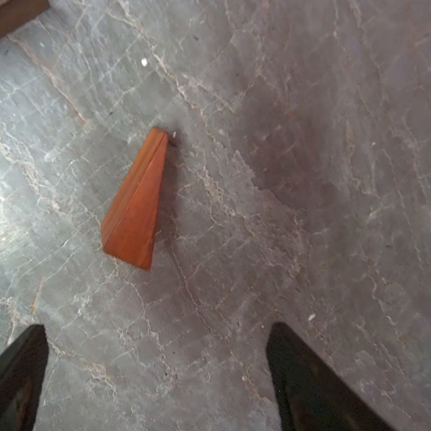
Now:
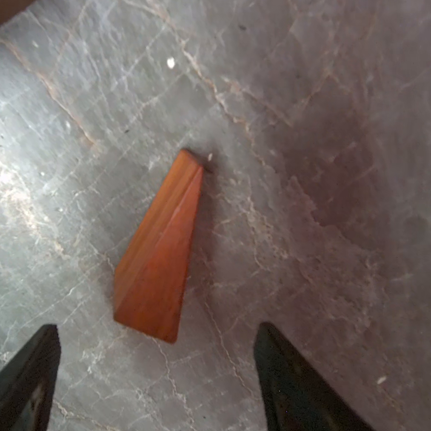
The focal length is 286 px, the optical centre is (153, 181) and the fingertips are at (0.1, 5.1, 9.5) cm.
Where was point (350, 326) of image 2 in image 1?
[285, 271]
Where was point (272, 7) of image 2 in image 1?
[216, 24]
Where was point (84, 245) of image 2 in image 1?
[76, 204]
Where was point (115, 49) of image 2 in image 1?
[103, 51]
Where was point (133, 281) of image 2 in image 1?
[117, 220]
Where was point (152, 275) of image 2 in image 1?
[132, 215]
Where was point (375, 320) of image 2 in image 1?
[303, 266]
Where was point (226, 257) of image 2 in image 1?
[188, 214]
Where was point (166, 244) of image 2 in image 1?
[142, 191]
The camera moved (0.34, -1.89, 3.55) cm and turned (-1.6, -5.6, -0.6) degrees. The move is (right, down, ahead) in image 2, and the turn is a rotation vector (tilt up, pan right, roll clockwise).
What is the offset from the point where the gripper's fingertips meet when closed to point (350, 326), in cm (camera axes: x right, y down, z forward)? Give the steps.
Same point in image 1: (285, 271)
Lens distortion: small
Corrected for the turn = (285, 271) rotated by (1.6, 5.6, 0.6) degrees = (318, 268)
Shift in y = 268 - 326 = -58 px
Pixels from centre = 268 - 181 = 87 px
Depth = (focal length × move down - pixels from centre × move ahead) / shift = (286 × (-1.89) - 87 × 3.55) / (-58) = (-540.54 - 308.85) / (-58) = -849.39 / (-58) = 14.6 cm
Right of the camera ≈ 10.1 cm
Down from the camera ≈ 7.0 cm
Offset = (right, down, depth) - fingertips = (10.1, 7.0, 14.6) - (0.1, 5.1, 9.5) = (10.0, 1.9, 5.1) cm
Is that point where the fingertips would close? no
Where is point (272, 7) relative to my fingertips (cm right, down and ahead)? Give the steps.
Same point in image 1: (216, 24)
Lens distortion: small
Corrected for the turn = (216, 24) rotated by (1.6, 5.6, 0.6) degrees = (249, 10)
Shift in x = 249 - 272 = -23 px
Pixels from centre = 249 - 153 = 96 px
Depth = (focal length × move right - pixels from centre × move ahead) / shift = (286 × 0.34 - 96 × 3.55) / (-23) = (97.24 - 340.8) / (-23) = -243.56 / (-23) = 10.6 cm
Right of the camera ≈ 4.4 cm
Down from the camera ≈ -6.0 cm
Offset = (right, down, depth) - fingertips = (4.4, -6.0, 10.6) - (0.1, 5.1, 9.5) = (4.3, -11.1, 1.1) cm
Is that point where the fingertips would close? no
